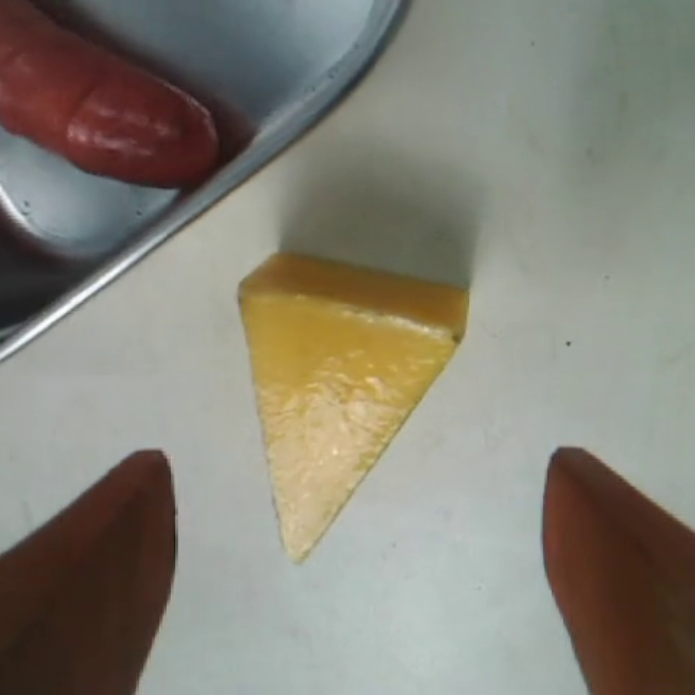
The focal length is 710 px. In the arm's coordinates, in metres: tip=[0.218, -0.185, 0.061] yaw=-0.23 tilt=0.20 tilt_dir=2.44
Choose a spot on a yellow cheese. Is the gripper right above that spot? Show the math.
Yellow cheese: at (345, 377)
Going straight down, the gripper lands at: (385, 424)
Gap right in the image ≈ -0.009 m
Gap up in the image ≈ 0.010 m
Image right, in the arm's axes = (cos(yaw), sin(yaw)) = (cos(-0.23), sin(-0.23)) = (0.974, -0.228)
Image up, in the arm's axes = (-sin(yaw), cos(yaw)) = (0.228, 0.974)
Move = gap right × image right + gap up × image up = -0.009 × (0.974, -0.228) + 0.010 × (0.228, 0.974) = (-0.006, 0.012) m
New position = tip + move = (0.218, -0.185) + (-0.006, 0.012) = (0.212, -0.173) m
Distance to move = √((-0.006)² + 0.012²) = 0.013 m
Lined up (within 0.02 m)? 0.013 < 0.02, so yes
